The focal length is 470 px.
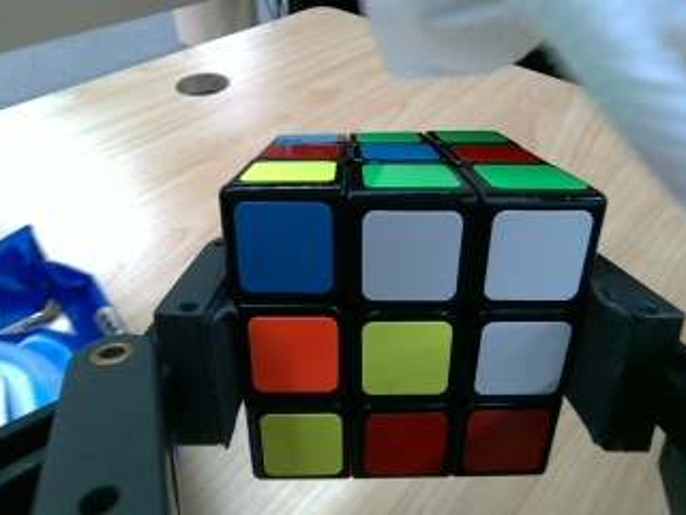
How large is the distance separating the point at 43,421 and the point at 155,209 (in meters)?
0.26

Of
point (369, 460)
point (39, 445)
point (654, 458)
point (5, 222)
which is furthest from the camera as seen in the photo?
point (5, 222)

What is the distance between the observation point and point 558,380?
8.5cm

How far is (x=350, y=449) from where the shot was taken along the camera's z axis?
3.52 inches

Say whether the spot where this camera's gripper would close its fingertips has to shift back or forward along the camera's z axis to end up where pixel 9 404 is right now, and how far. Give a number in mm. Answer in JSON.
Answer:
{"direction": "forward", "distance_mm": 60}

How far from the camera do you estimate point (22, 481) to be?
0.06 meters

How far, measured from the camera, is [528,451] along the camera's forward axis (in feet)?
0.29

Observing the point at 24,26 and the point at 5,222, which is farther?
the point at 24,26

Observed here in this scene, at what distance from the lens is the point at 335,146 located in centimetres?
9.9

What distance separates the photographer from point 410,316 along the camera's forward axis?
0.08m

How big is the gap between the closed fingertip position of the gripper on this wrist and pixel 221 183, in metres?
0.24

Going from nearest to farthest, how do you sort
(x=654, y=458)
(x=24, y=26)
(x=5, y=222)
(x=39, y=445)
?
1. (x=39, y=445)
2. (x=654, y=458)
3. (x=5, y=222)
4. (x=24, y=26)

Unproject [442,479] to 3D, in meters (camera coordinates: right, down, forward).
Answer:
(0.040, 0.090, 0.187)

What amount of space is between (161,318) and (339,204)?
33mm

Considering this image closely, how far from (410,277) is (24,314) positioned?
22.0cm

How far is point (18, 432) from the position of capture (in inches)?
2.61

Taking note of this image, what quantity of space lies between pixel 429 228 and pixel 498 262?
0.043ft

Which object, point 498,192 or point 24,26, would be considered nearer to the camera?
point 498,192

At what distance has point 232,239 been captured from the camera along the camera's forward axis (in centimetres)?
7.7

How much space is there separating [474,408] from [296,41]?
0.51m

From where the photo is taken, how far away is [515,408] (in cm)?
8.6

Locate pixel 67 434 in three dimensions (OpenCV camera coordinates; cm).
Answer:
(-3.3, 2.1, 5.5)

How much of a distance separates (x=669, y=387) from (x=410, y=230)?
4.6 cm

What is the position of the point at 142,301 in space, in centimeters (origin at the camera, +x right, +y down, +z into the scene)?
(-10.8, 2.4, 25.1)

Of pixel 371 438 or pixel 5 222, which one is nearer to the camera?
pixel 371 438

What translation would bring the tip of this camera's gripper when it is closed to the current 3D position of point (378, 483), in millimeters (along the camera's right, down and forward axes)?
(4, 89, 74)

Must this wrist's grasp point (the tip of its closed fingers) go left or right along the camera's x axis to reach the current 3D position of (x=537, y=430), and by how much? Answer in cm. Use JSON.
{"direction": "right", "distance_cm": 2.7}
